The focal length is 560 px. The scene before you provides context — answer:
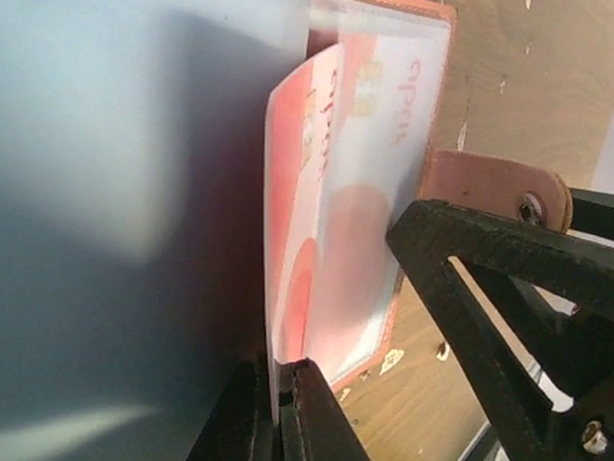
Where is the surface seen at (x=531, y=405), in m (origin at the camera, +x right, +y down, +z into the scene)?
(0.053, 0.041, 0.139)

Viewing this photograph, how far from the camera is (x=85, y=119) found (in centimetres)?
6.1

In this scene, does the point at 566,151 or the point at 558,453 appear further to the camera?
the point at 566,151

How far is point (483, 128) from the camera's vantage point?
20.6 centimetres

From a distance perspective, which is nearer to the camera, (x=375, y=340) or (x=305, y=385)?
(x=305, y=385)

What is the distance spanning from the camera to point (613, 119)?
535 mm

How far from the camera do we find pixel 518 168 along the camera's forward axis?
5.65 inches

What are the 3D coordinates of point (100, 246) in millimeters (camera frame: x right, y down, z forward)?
(-26, 2, 69)

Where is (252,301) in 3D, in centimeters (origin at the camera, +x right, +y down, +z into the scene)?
(-1.0, 1.3, 10.4)

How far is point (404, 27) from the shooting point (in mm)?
121

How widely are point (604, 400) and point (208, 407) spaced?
0.286 feet

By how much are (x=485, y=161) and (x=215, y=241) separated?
88 mm

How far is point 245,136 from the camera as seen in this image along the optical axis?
86mm

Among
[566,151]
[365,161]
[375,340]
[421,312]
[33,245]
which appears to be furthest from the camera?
[566,151]

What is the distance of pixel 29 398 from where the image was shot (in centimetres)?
6.8

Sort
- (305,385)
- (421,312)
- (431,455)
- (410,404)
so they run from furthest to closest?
(431,455), (410,404), (421,312), (305,385)

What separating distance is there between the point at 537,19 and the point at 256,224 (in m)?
0.177

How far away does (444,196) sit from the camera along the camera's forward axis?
15.9 centimetres

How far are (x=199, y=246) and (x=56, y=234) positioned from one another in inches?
1.03

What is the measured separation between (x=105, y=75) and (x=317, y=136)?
46 millimetres

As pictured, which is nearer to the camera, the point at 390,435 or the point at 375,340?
the point at 375,340

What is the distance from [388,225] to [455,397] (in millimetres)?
198

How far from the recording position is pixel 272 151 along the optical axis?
0.086m
